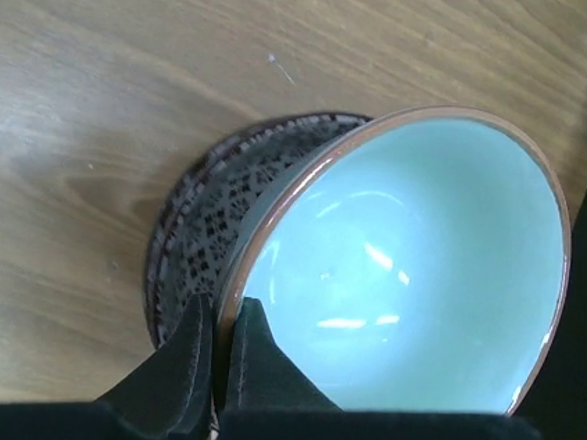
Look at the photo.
[request] Find the distance between the surface at (289, 61) and the camera. Use metres.
[reply] 0.246
[request] So how far away from us is the surface at (398, 210) in this picture? Use metres.
[reply] 0.174
[request] Tell me whether the surface at (364, 210) is closer to the camera than the surface at (555, 368). Return a boolean.
[reply] true
[request] Distance from camera to the surface at (282, 329): does it exceed 0.4 meters? Return a boolean.
[reply] false
[request] depth of the surface at (421, 165)
Use metres.
[reply] 0.163
[request] What is the depth value of the surface at (546, 301)? Use metres.
[reply] 0.178
